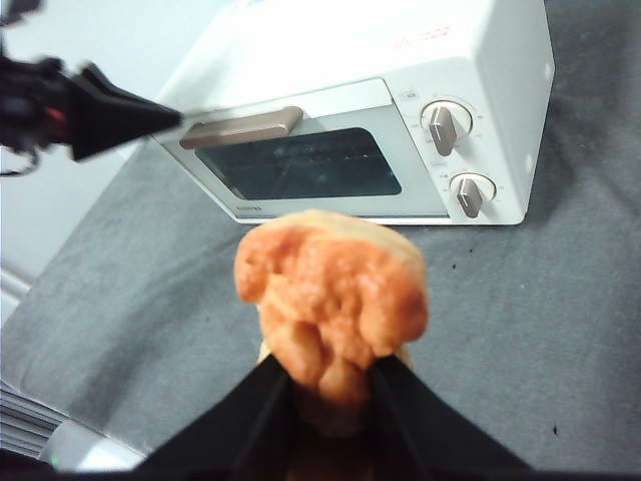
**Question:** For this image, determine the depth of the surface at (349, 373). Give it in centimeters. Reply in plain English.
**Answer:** Relative to the camera, the surface at (349, 373) sits at a depth of 9.4 centimeters.

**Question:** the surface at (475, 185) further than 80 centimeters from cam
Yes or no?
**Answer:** No.

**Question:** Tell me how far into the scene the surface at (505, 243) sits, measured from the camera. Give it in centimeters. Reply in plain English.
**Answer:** The surface at (505, 243) appears at a camera distance of 42.0 centimeters.

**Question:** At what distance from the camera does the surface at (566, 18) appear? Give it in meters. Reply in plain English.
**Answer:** The depth of the surface at (566, 18) is 0.563 meters.

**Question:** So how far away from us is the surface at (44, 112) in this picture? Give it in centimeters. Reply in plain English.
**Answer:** The surface at (44, 112) lies at roughly 35.8 centimeters from the camera.

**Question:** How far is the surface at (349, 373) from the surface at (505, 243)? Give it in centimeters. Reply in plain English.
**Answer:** The segment joining the surface at (349, 373) and the surface at (505, 243) has a length of 36.4 centimeters.

